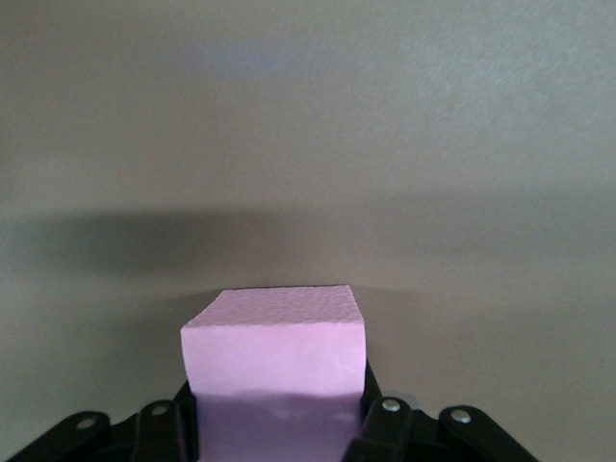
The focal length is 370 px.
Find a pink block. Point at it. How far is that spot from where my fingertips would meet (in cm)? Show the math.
Where the fingertips would meet: at (285, 368), depth ≈ 16.4 cm
Pink block: at (274, 356), depth ≈ 11.5 cm
Forward = object depth - fingertip depth = 11.5 - 16.4 = -4.9 cm
Right of the fingertips ≈ 0.0 cm
Down from the fingertips ≈ -2.1 cm
Distance = √(forward² + right² + down²) = √((-4.9)² + 0.0² + (-2.1)²) = 5.3 cm
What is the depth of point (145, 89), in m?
0.166
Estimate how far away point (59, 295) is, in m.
0.189
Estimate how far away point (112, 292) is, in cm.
18.7
